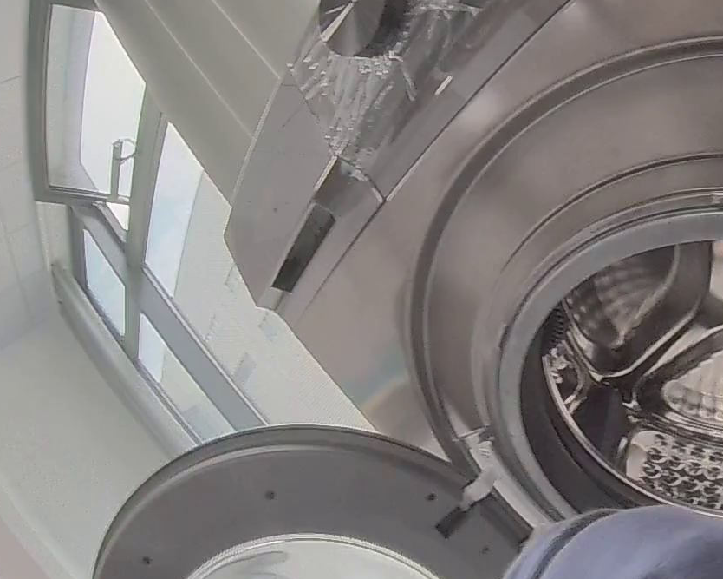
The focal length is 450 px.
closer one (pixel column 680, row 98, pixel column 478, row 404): Pixel column 680, row 98
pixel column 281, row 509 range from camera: 13.2 inches
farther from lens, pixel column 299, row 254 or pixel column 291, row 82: Pixel column 299, row 254
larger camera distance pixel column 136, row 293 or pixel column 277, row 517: Pixel column 136, row 293
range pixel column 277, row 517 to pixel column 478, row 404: 7.2 inches
